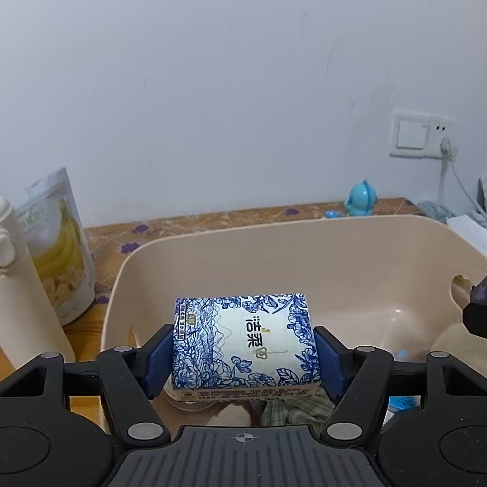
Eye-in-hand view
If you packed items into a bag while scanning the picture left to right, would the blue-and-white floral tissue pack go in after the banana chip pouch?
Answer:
Yes
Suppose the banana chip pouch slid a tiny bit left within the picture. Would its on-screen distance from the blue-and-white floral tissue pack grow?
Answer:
Yes
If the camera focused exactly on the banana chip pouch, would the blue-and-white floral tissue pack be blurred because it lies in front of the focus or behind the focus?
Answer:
In front of the focus
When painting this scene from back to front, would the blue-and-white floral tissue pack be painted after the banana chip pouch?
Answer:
Yes
